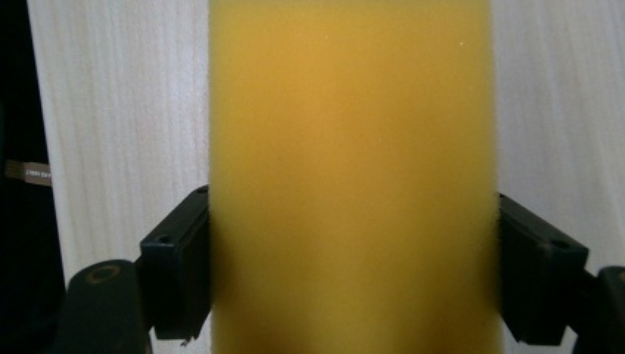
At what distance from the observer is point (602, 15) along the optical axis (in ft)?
0.38

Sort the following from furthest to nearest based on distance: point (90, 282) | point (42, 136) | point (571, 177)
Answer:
point (42, 136) → point (571, 177) → point (90, 282)

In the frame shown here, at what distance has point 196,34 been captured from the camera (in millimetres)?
120

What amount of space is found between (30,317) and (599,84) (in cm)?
32.4

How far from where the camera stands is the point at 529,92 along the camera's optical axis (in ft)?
0.38

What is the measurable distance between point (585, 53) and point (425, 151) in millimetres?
97

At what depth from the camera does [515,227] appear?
72 millimetres

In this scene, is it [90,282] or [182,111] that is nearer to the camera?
[90,282]

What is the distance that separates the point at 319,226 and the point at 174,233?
31 millimetres

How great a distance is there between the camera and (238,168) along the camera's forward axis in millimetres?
71

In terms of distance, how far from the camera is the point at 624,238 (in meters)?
0.11

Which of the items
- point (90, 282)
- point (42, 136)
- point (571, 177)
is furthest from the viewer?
point (42, 136)

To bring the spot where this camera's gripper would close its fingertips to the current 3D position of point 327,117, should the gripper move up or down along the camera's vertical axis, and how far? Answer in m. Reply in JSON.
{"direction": "up", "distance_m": 0.019}

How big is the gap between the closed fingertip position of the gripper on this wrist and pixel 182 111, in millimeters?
65

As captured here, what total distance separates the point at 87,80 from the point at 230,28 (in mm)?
83

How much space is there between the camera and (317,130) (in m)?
0.07

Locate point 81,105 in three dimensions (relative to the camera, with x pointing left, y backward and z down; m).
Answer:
(0.087, -0.120, -0.027)

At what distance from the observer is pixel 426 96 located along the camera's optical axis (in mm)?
67

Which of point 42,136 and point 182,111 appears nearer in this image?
point 182,111

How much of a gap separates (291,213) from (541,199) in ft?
0.32

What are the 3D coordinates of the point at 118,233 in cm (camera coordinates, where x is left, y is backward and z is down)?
(7.2, -11.9, 2.1)

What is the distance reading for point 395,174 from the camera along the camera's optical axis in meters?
0.07

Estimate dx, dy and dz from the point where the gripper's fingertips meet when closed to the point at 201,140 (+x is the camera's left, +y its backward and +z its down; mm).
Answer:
(50, -6, -20)

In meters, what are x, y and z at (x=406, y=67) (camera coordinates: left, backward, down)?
(-0.020, -0.067, -0.023)

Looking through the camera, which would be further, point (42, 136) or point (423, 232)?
point (42, 136)

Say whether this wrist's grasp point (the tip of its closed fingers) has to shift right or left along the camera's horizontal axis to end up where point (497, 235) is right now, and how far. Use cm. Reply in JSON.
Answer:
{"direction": "right", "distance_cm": 3.5}
